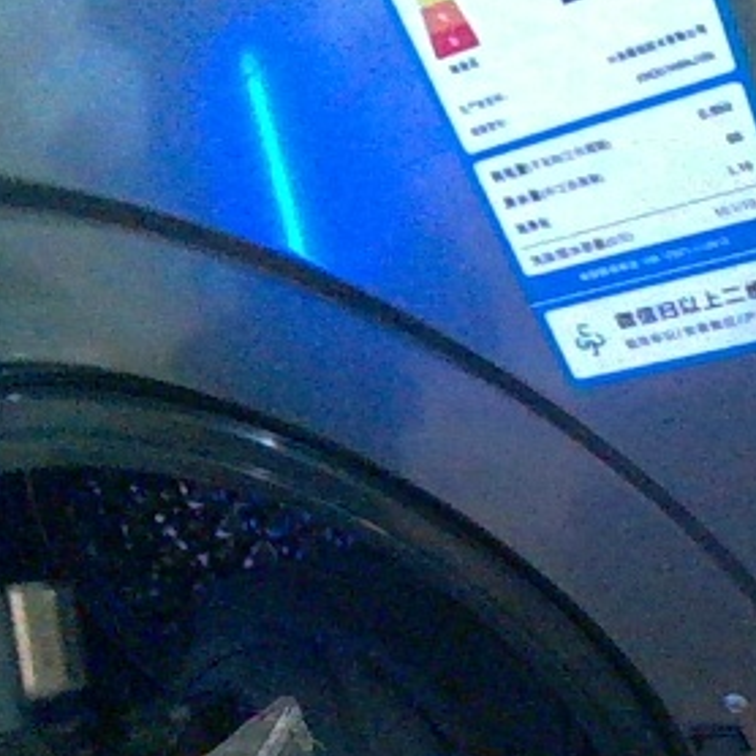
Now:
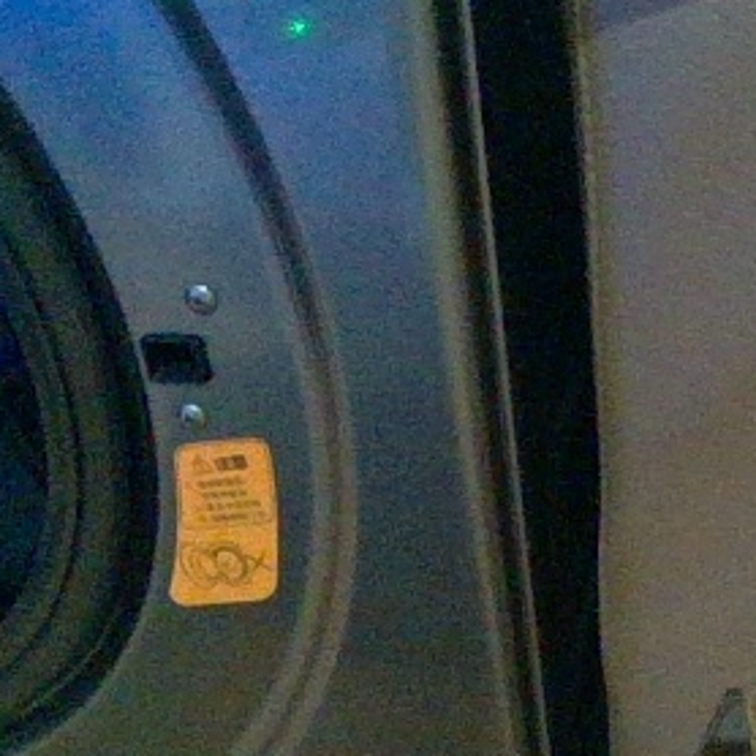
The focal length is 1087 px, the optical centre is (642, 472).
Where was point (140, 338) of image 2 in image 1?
[687, 732]
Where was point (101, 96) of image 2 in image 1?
[635, 586]
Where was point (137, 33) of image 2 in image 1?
[659, 545]
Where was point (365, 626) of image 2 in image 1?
out of view
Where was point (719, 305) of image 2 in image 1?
out of view
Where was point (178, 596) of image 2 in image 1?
out of view
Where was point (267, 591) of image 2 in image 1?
out of view
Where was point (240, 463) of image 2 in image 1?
out of view
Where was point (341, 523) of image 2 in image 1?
out of view
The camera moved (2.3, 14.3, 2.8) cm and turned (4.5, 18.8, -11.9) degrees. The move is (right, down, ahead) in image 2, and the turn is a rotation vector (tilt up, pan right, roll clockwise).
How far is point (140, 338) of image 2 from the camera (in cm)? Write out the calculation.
In image 1: (687, 732)
Lens distortion: small
Without the rotation = (687, 732) rotated by (-4.5, -18.8, 11.9) degrees = (251, 805)
Disparity in y = 805 − 338 = 467 px
Pixels from centre = 805 − 472 = 333 px
Depth = (focal length × move down − pixels from centre × move ahead) / disparity = (1087 × 14.3 − 333 × 2.8) / 467 = (15544.1 − 932.4) / 467 = 14611.7 / 467 = 31.3 cm
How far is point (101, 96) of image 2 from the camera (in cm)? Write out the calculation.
In image 1: (635, 586)
Lens distortion: small
Without the rotation = (635, 586) rotated by (-4.5, -18.8, 11.9) degrees = (229, 640)
Disparity in y = 640 − 96 = 544 px
Pixels from centre = 640 − 472 = 168 px
Depth = (focal length × move down − pixels from centre × move ahead) / disparity = (1087 × 14.3 − 168 × 2.8) / 544 = (15544.1 − 470.4) / 544 = 15073.7 / 544 = 27.7 cm
